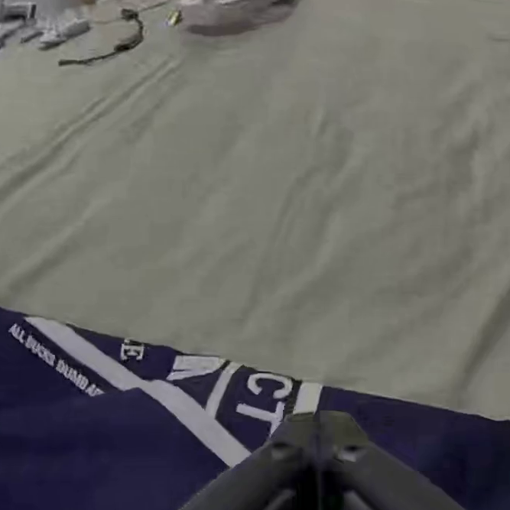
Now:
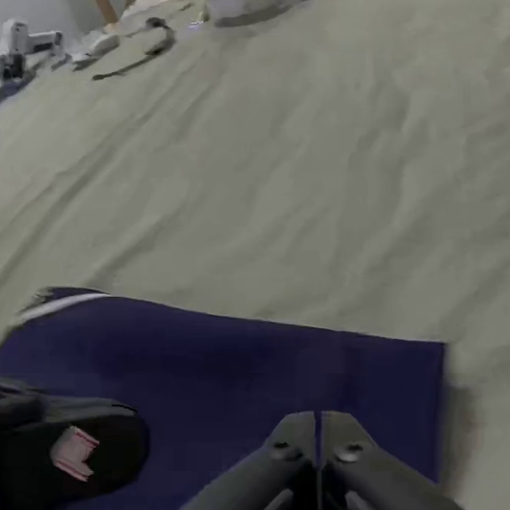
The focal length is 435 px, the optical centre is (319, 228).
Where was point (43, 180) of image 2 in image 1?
out of view
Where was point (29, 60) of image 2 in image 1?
[1, 28]
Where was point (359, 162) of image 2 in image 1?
[291, 200]
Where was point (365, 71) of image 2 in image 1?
[317, 107]
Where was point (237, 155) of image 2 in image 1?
[178, 172]
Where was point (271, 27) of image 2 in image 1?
[238, 42]
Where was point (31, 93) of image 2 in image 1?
out of view
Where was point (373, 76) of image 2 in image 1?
[323, 114]
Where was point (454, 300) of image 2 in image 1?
[353, 349]
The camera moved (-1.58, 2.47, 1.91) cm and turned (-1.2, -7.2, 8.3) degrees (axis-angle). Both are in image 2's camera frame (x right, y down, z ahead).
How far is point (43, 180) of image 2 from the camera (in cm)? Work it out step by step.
Same point in image 1: out of view, so can't triangulate
Depth by eye ≈ 53.7 cm
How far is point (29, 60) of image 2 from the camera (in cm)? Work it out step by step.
Same point in image 1: (1, 28)
Lens distortion: too large to triangulate
Depth by eye ≈ 110.4 cm
